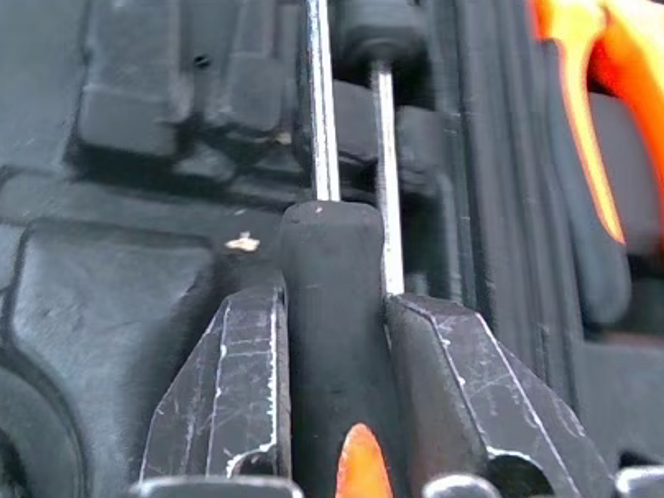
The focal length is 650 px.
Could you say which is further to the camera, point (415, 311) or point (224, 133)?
point (224, 133)

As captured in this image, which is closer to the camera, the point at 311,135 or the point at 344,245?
the point at 344,245

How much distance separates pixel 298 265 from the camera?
11.2 centimetres

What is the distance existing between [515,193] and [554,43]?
0.171 ft

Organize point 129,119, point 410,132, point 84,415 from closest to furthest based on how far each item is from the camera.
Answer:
point 84,415
point 129,119
point 410,132

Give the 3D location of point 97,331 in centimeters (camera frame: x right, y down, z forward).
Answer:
(-3.8, 1.3, 10.4)

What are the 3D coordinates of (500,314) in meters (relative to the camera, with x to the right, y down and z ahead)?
(0.033, 0.013, 0.129)

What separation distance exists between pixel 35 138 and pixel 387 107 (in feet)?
0.252

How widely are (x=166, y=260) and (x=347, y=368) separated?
0.038 meters

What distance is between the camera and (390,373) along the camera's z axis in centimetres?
10.3

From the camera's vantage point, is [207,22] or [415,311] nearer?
[415,311]

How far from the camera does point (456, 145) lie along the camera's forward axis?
5.98 inches

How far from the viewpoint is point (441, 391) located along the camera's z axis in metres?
0.075

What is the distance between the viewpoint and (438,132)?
0.152 m

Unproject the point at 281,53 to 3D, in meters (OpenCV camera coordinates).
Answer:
(-0.012, -0.044, 0.149)

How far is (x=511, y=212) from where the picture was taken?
14.3 cm

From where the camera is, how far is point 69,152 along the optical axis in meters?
0.135

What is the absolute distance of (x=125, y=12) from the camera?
0.139 meters

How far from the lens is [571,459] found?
0.065 meters

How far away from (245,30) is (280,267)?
63 millimetres

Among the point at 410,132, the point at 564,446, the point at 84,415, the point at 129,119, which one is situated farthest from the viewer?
the point at 410,132
